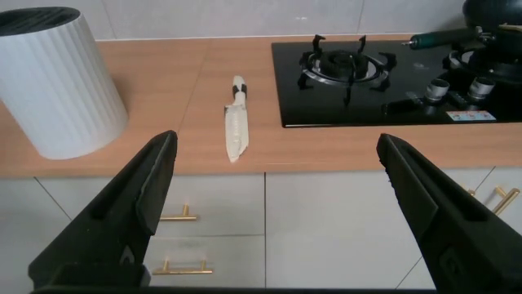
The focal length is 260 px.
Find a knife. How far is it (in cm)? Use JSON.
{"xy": [236, 126], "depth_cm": 43.5}
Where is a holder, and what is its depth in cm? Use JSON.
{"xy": [56, 82], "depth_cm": 35.6}
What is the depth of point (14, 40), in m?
0.307
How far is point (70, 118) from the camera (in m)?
0.388
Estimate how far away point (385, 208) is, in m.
0.525
